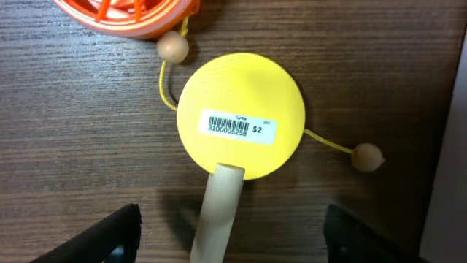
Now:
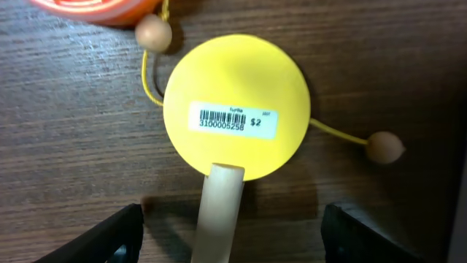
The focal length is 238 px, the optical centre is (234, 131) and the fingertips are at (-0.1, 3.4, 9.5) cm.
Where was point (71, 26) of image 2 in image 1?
[98, 35]
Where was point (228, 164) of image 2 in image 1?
[231, 165]
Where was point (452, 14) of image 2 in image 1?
[431, 46]
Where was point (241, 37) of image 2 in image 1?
[248, 54]
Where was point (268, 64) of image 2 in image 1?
[271, 79]
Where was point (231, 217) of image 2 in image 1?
[230, 211]
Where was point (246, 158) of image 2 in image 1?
[248, 160]
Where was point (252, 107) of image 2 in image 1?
[254, 116]
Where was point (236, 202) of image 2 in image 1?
[235, 198]
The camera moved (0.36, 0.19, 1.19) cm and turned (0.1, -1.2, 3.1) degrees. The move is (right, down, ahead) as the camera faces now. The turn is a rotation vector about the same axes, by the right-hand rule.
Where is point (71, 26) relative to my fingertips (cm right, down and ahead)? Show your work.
In image 1: (98, 35)
Lens distortion: small
With the camera's turn undone = (98, 35) rotated by (-0.1, 1.2, -3.1) degrees = (100, 44)
Parallax in x = 100 - 71 = 29 px
Pixels from centre = 100 - 234 = -134 px
Depth = (focal length * move right - pixels from centre * move ahead) / parallax = (238 * 0.36 - (-134) * 1.19) / 29 = (85.68 - (-159.46)) / 29 = 245.14 / 29 = 8.5 cm
Right of the camera = (x - centre x) * depth / focal length = (71 - 234) * 8.5 / 238 = -5.8 cm
Down from the camera = (y - centre y) * depth / focal length = (26 - 131) * 8.5 / 238 = -3.8 cm
From the fingertips = (right, down, depth) - fingertips = (-5.8, -3.8, 8.5) - (-0.1, 3.4, 9.5) = (-5.7, -7.2, -1.0) cm
Between the fingers? no
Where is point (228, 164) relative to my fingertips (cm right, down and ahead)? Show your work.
In image 1: (231, 165)
Lens distortion: small
With the camera's turn undone = (231, 165) rotated by (-0.1, 1.2, -3.1) degrees = (238, 165)
Parallax in x = 238 - 228 = 10 px
Pixels from centre = 238 - 234 = 4 px
Depth = (focal length * move right - pixels from centre * move ahead) / parallax = (238 * 0.36 - 4 * 1.19) / 10 = (85.68 - 4.76) / 10 = 80.92 / 10 = 8.1 cm
Right of the camera = (x - centre x) * depth / focal length = (228 - 234) * 8.1 / 238 = -0.2 cm
Down from the camera = (y - centre y) * depth / focal length = (164 - 131) * 8.1 / 238 = 1.1 cm
From the fingertips = (right, down, depth) - fingertips = (-0.2, 1.1, 8.1) - (-0.1, 3.4, 9.5) = (-0.1, -2.3, -1.4) cm
Between the fingers? no
